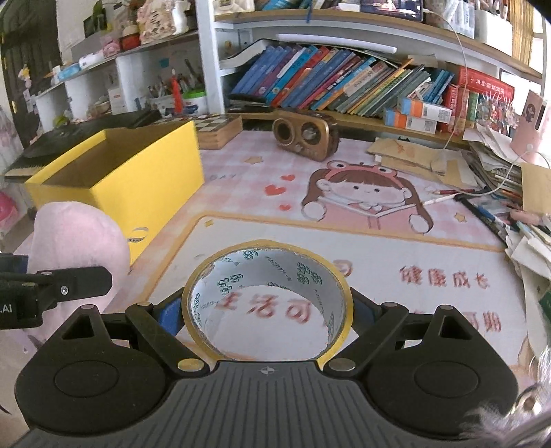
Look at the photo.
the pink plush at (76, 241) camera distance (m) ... 0.126
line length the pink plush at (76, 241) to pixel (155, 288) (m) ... 0.153
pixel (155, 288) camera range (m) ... 0.267
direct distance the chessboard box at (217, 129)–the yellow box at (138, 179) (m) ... 0.306
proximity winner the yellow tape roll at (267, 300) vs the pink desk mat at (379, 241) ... yellow tape roll
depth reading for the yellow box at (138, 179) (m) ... 0.282
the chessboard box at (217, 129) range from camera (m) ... 0.538
